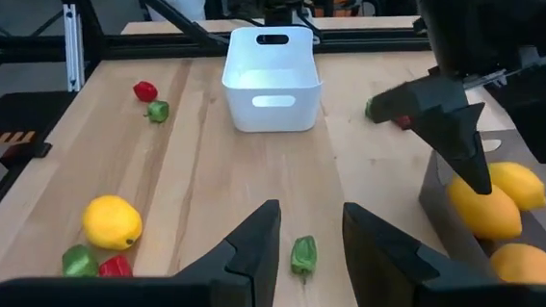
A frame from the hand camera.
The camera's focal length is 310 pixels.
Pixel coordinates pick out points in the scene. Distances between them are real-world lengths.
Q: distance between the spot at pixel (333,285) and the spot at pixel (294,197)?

11.6 cm

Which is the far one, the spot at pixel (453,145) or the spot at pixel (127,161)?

the spot at pixel (127,161)

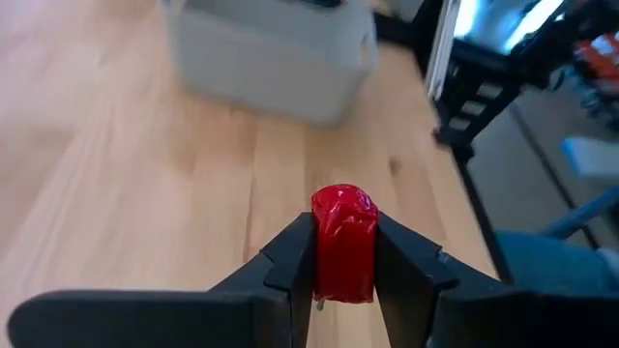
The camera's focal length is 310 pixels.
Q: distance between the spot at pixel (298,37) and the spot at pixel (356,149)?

16.6 cm

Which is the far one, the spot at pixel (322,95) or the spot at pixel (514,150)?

the spot at pixel (514,150)

